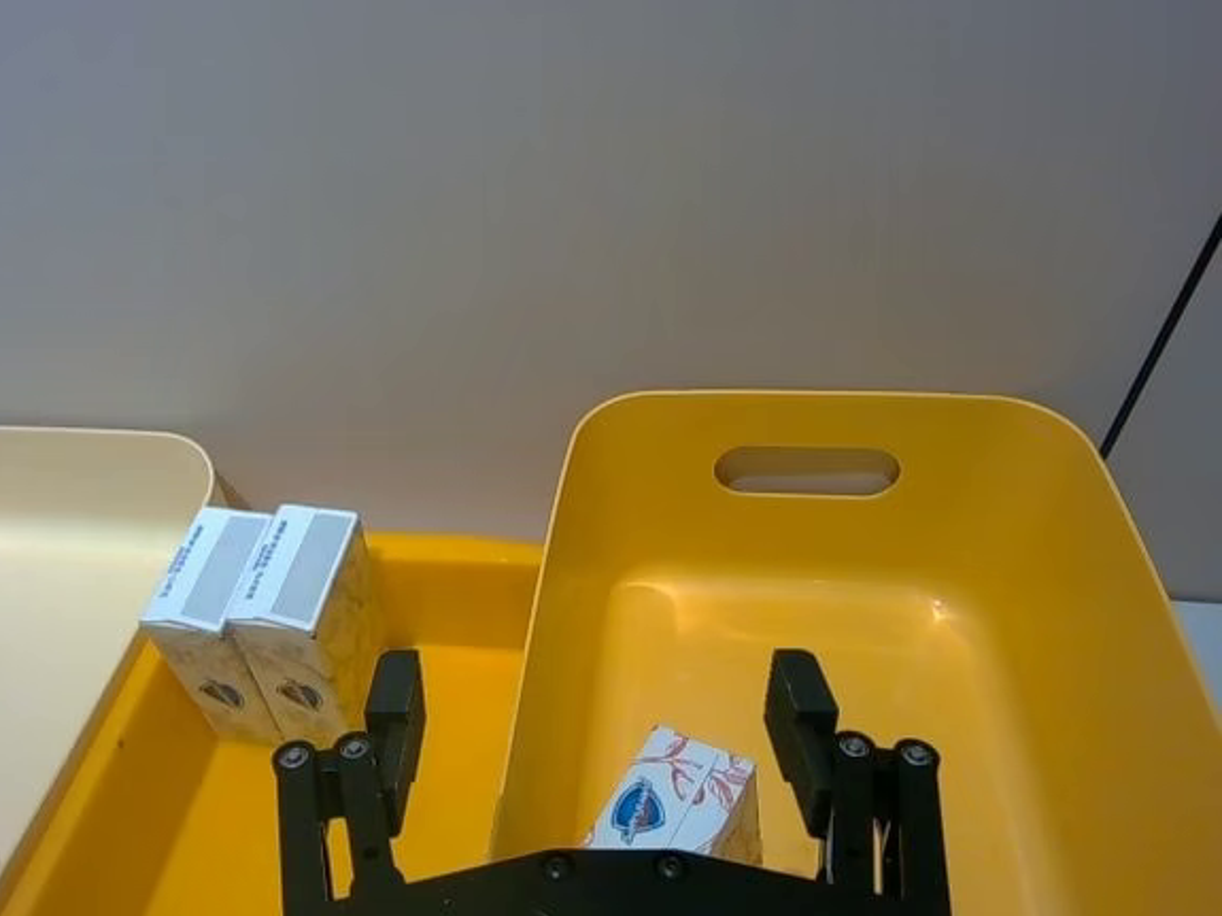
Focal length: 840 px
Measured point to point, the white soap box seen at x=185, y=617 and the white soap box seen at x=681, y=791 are 0.197 m apart.
